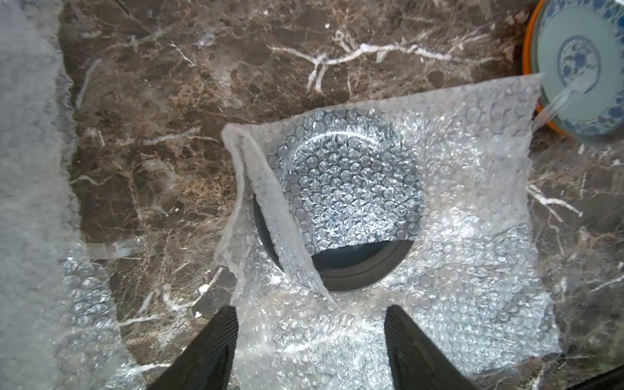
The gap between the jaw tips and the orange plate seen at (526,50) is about 0.290m.
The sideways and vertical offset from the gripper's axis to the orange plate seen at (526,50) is 0.203m right and 0.109m up.
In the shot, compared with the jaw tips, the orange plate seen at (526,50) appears higher.
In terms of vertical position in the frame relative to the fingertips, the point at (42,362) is further down.
